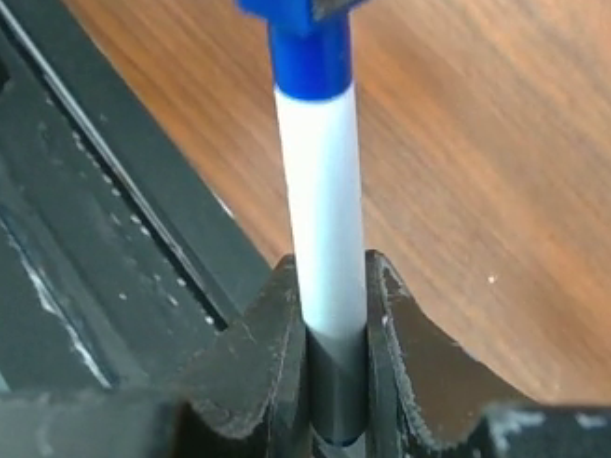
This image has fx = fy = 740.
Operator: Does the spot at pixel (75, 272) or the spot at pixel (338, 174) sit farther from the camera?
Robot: the spot at pixel (75, 272)
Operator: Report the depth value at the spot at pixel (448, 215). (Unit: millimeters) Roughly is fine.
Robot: ~299 mm
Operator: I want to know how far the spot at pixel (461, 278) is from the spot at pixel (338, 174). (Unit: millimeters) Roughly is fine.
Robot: ~213 mm
